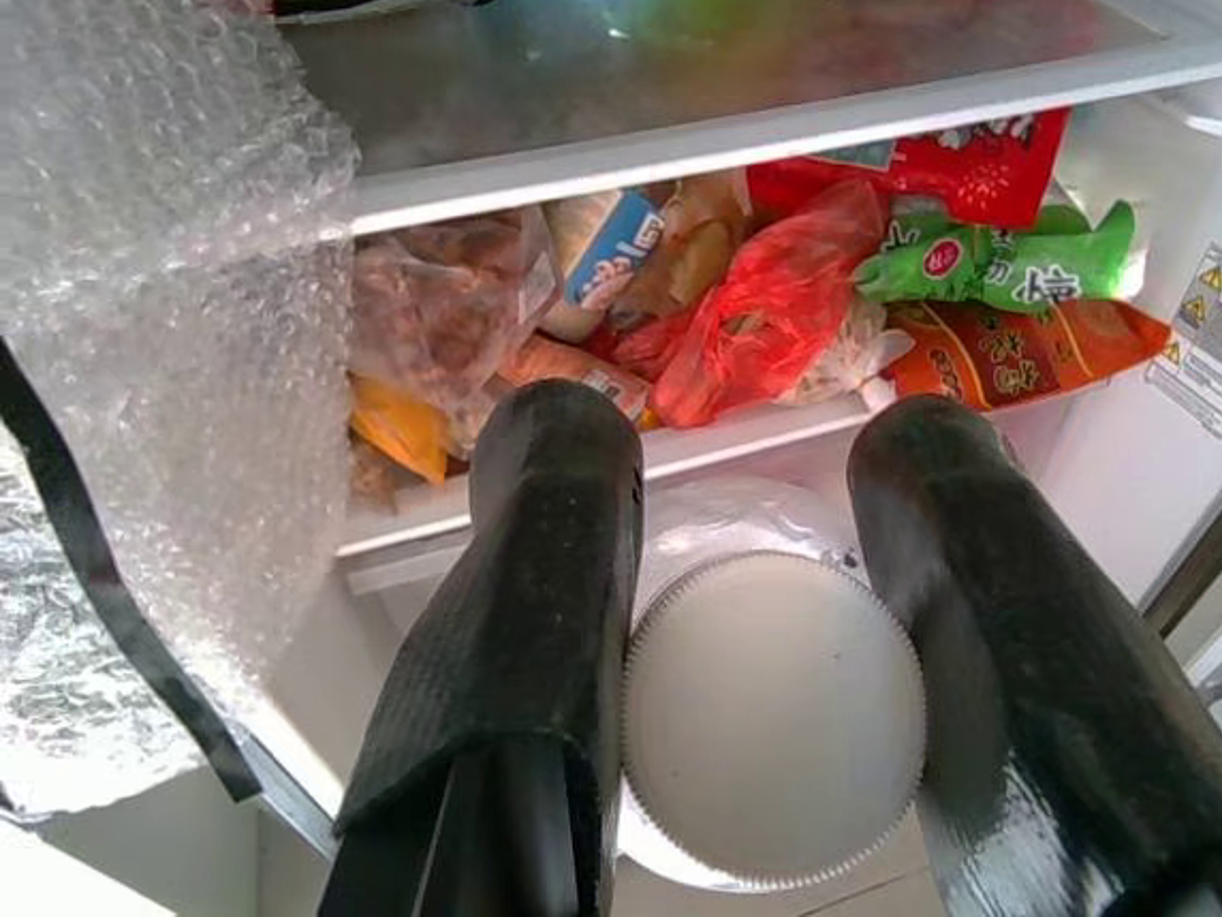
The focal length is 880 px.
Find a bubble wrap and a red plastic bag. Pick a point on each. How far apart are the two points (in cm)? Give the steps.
Bubble wrap: at (178, 249), depth ≈ 24.9 cm
Red plastic bag: at (761, 328), depth ≈ 53.4 cm
Offset in the image plane ≈ 18.8 cm
Depth offset = 53.4 - 24.9 = 28.5 cm
Straight-line distance = √(offset in the image plane² + depth offset²) = √(18.8² + 28.5²) = 34.1 cm
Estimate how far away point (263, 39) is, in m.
0.26
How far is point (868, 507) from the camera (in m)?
0.10
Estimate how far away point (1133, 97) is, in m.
0.55
